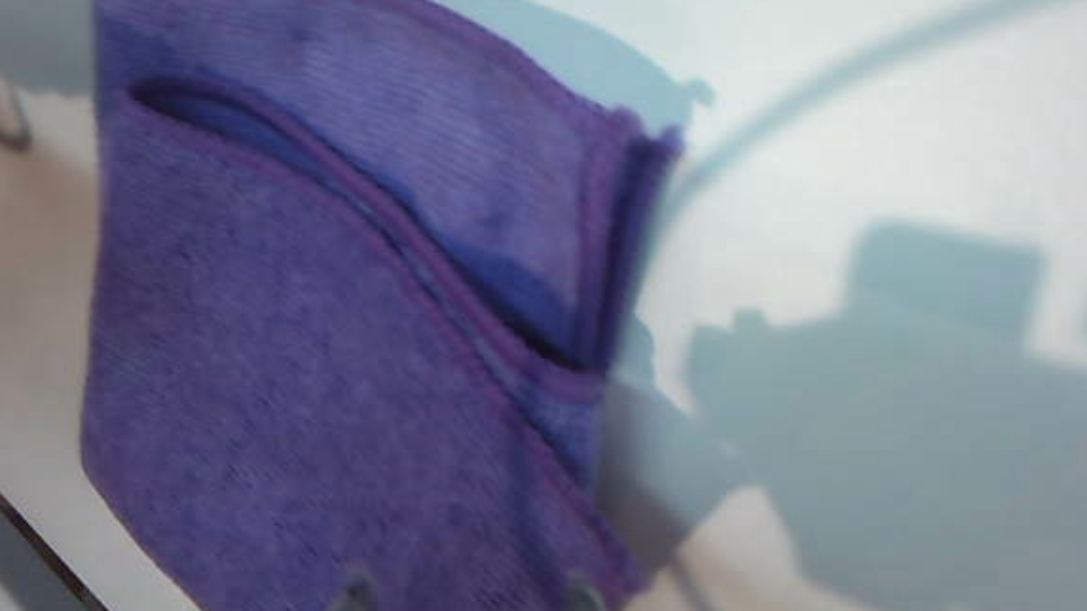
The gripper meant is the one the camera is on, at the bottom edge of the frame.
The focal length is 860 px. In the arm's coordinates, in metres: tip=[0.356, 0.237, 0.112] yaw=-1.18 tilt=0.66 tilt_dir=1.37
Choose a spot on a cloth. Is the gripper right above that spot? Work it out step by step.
Cloth: at (374, 224)
Spot straight below the gripper: (723, 399)
Error right in the picture ≈ -0.069 m
Error up in the picture ≈ 0.026 m
Picture right, in the arm's axes = (cos(yaw), sin(yaw)) = (cos(-1.18), sin(-1.18)) = (0.381, -0.925)
Picture up, in the arm's axes = (-sin(yaw), cos(yaw)) = (0.925, 0.381)
Move = error right × picture right + error up × picture up = -0.069 × (0.381, -0.925) + 0.026 × (0.925, 0.381) = (-0.002, 0.074) m
Target = tip + move = (0.356, 0.237) + (-0.002, 0.074) = (0.354, 0.311) m
Distance to move = √((-0.002)² + 0.074²) = 0.074 m
Lined up (within 0.02 m)? 0.074 ≥ 0.02, so no
